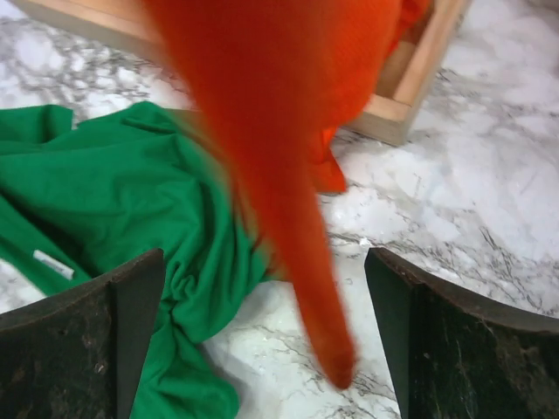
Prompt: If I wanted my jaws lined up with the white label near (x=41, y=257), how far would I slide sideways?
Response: 7.2 inches left or so.

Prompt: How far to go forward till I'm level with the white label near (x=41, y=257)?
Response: About 2.6 inches.

